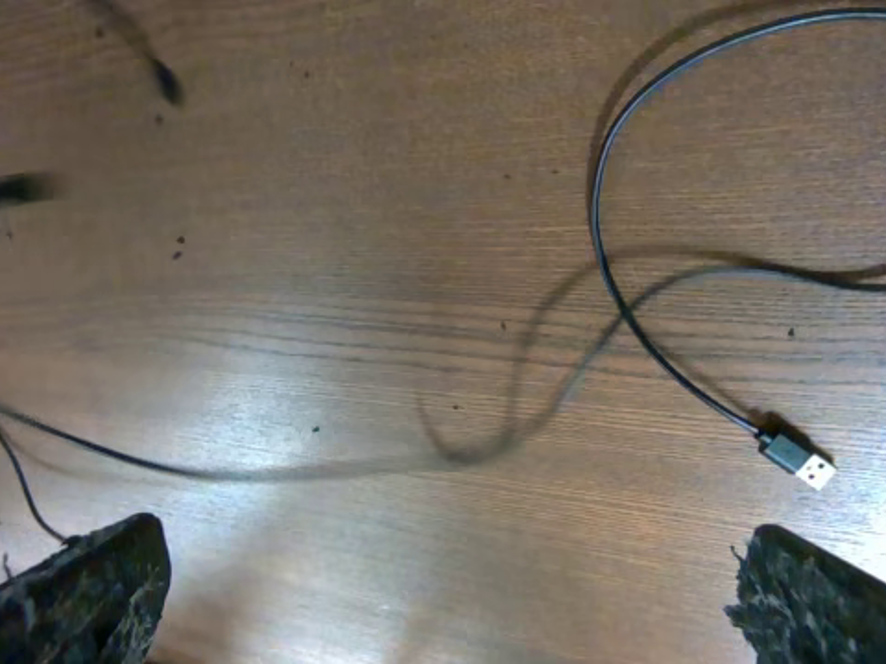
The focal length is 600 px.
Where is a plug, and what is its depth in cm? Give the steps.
Position in the image: (789, 449)
Edges: (761, 429), (831, 476)
Apparent size = sqrt((831 - 761)^2 + (476 - 429)^2) = 84 px
Actual size ≈ 3.6 cm
Depth = focal length * actual size / apparent size = 600 * 3.6 / 84 = 25.7 cm
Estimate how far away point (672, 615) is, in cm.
30.9
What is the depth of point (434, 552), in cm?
35.8
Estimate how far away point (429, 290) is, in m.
0.304
